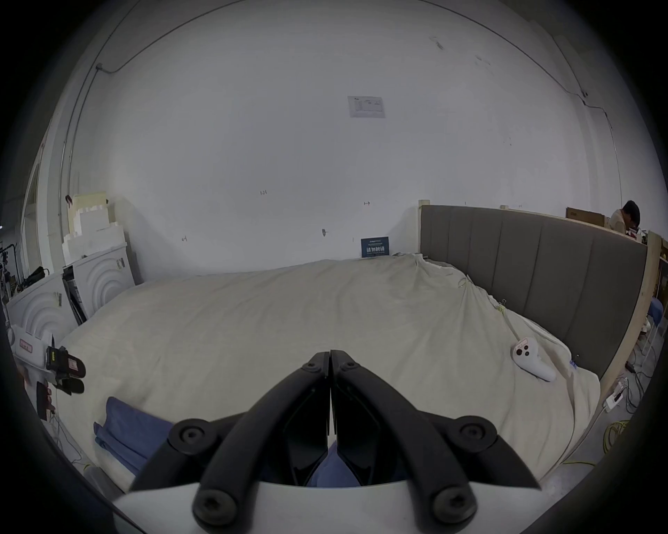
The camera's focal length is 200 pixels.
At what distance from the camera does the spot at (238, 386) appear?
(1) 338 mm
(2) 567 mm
1

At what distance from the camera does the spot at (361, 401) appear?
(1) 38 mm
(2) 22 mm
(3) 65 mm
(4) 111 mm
3

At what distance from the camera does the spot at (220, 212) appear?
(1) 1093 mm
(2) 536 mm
1

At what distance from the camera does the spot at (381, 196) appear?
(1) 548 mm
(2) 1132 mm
2

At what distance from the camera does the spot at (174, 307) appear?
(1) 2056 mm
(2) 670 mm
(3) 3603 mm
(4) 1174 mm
2

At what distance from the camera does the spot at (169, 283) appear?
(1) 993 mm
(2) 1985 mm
1

